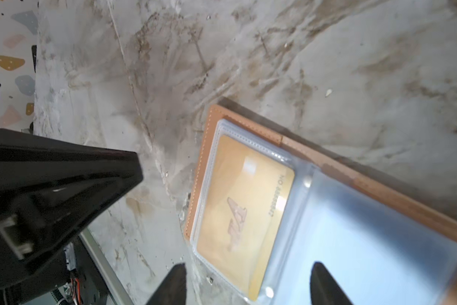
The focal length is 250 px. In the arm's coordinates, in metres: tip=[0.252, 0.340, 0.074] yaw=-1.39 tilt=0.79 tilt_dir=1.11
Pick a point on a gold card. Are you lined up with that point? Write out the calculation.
Gold card: pixel (251, 181)
Spot straight below the gripper: (312, 232)
Offset right in the image ≈ -0.040 m
Offset up in the image ≈ 0.022 m
Image right, in the arm's axes = (cos(yaw), sin(yaw)) = (cos(-1.39), sin(-1.39)) = (0.180, -0.984)
Image up, in the arm's axes = (-sin(yaw), cos(yaw)) = (0.984, 0.180)
Move = offset right × image right + offset up × image up = -0.040 × (0.180, -0.984) + 0.022 × (0.984, 0.180) = (0.014, 0.043) m
Goal = tip + move = (0.252, 0.340) + (0.014, 0.043) = (0.266, 0.383) m
Distance to move = √(0.014² + 0.043²) = 0.045 m
Lined up (within 0.02 m)? 0.045 ≥ 0.02, so no
